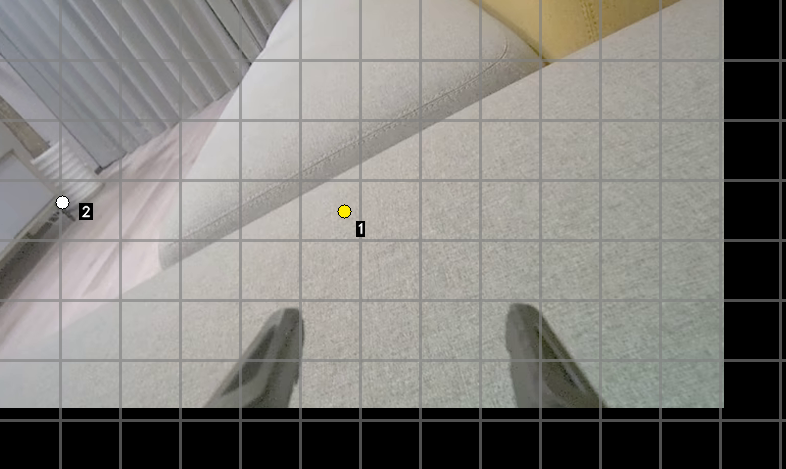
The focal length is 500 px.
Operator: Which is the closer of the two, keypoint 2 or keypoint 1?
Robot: Keypoint 1.
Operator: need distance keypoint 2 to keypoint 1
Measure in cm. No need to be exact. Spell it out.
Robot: Three hundred forty-two centimetres.
